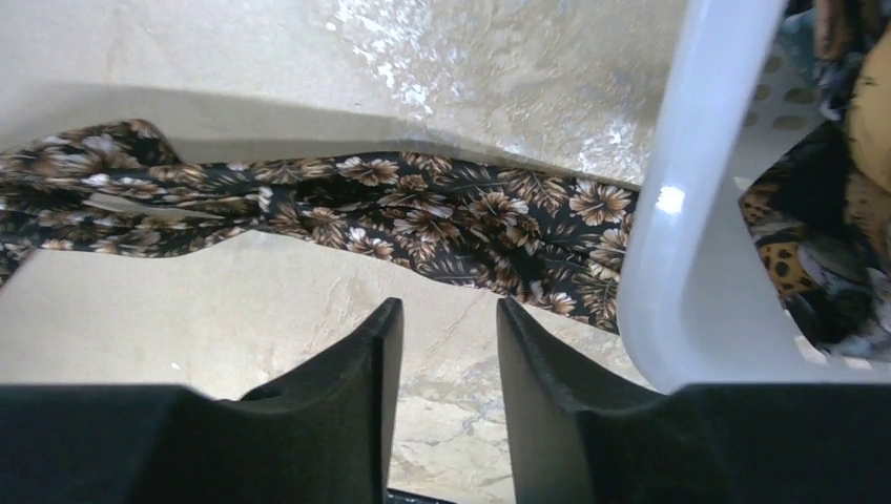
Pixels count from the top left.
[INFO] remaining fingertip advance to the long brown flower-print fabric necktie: 6.1 cm
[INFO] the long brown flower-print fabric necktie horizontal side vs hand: right
